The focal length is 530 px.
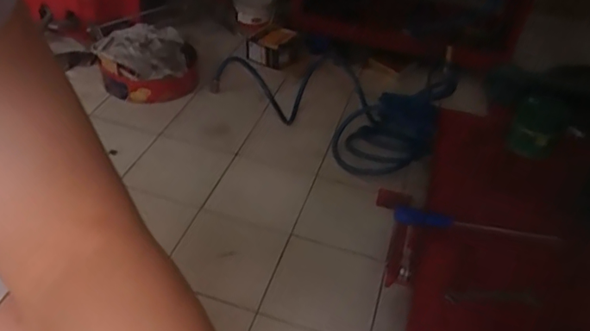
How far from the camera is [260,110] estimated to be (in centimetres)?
124.3

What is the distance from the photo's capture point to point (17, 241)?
247 mm

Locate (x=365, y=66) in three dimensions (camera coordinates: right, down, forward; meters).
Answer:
(0.181, -0.254, 1.357)

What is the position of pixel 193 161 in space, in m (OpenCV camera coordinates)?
(-0.227, -0.009, 1.180)

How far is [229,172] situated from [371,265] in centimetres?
38.1

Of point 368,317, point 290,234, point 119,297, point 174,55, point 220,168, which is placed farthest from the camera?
point 174,55

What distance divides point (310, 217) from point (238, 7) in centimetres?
70.1

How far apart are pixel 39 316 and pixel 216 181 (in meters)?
0.877

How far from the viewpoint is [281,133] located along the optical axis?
1.257 m

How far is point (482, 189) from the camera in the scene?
975 mm

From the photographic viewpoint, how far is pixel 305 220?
1081 millimetres

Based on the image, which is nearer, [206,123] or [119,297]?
[119,297]

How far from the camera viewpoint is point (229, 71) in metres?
1.256

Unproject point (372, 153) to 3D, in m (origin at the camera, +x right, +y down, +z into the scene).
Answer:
(0.175, -0.026, 1.192)

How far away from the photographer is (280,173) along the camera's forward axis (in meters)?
1.166

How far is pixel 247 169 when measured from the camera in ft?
3.831

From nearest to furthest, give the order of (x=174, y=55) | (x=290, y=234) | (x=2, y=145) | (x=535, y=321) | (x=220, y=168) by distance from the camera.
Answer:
(x=2, y=145)
(x=535, y=321)
(x=290, y=234)
(x=220, y=168)
(x=174, y=55)

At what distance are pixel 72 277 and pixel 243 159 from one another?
36.73 inches

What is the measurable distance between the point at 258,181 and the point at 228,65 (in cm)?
29.9

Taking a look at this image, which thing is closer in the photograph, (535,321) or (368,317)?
(535,321)

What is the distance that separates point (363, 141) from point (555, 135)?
427mm

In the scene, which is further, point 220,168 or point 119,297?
point 220,168

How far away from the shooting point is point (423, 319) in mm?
748
